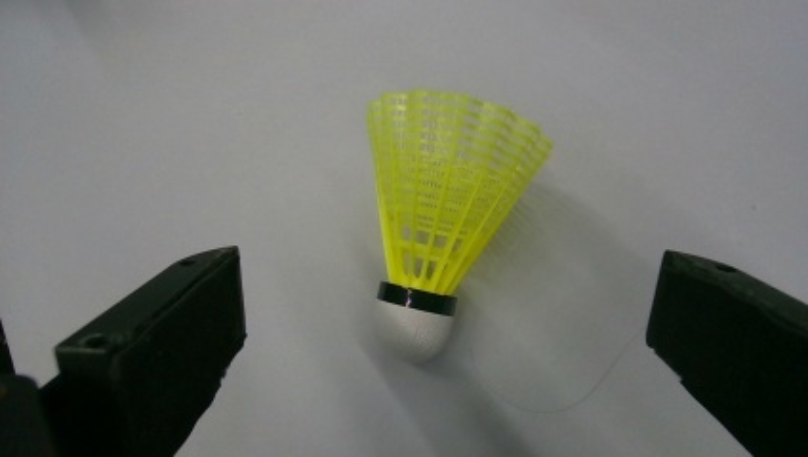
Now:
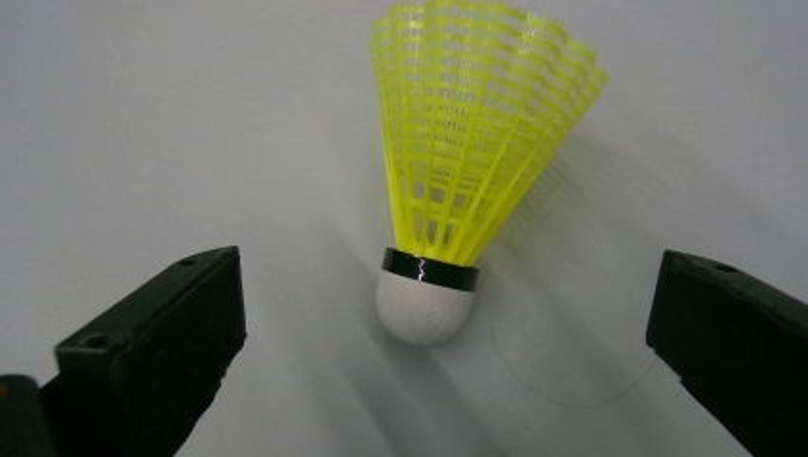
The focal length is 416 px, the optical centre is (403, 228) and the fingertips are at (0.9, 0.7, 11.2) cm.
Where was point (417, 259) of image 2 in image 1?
[405, 289]
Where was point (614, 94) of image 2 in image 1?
[568, 152]
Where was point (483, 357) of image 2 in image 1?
[463, 373]
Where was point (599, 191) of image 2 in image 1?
[559, 231]
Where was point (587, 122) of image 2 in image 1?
[547, 175]
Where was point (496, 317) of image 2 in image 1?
[473, 339]
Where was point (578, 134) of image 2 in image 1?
[540, 184]
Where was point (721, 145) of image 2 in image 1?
[659, 191]
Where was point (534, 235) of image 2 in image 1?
[505, 269]
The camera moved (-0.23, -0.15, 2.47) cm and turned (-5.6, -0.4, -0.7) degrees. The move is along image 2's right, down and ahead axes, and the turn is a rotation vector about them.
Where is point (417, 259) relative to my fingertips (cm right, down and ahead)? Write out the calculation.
In image 1: (405, 289)
Lens distortion: small
Without the rotation = (405, 289) rotated by (5.6, 0.4, 0.7) degrees = (407, 248)
Shift in y = 248 − 259 = -11 px
Pixels from centre = 248 − 228 = 20 px
Depth = (focal length × move down − pixels from centre × move ahead) ÷ shift = (416 × (-0.15) − 20 × 2.47) ÷ (-11) = (-62.4 − 49.4) ÷ (-11) = -111.8 ÷ (-11) = 10.2 cm
Right of the camera = (x − centre x) × depth ÷ focal length = (417 − 403) × 10.2 ÷ 416 = 0.3 cm
Down from the camera = (y − centre y) × depth ÷ focal length = (259 − 228) × 10.2 ÷ 416 = 0.8 cm
From the fingertips = (right, down, depth) − fingertips = (0.3, 0.8, 10.2) − (0.9, 0.7, 11.2) = (-0.6, 0.1, -1.0) cm
Between the fingers? yes
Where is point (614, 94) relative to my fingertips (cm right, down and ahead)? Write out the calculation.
In image 1: (568, 152)
Lens distortion: small
Without the rotation = (568, 152) rotated by (5.6, 0.4, 0.7) degrees = (576, 111)
Shift in x = 576 − 614 = -38 px
Pixels from centre = 576 − 403 = 173 px
Depth = (focal length × move right − pixels from centre × move ahead) ÷ shift = (416 × (-0.23) − 173 × 2.47) ÷ (-38) = (-95.68 − 427.31) ÷ (-38) = -522.99 ÷ (-38) = 13.8 cm
Right of the camera = (x − centre x) × depth ÷ focal length = (614 − 403) × 13.8 ÷ 416 = 7.0 cm
Down from the camera = (y − centre y) × depth ÷ focal length = (94 − 228) × 13.8 ÷ 416 = -4.4 cm
From the fingertips = (right, down, depth) − fingertips = (7.0, -4.4, 13.8) − (0.9, 0.7, 11.2) = (6.1, -5.1, 2.6) cm
Between the fingers? no
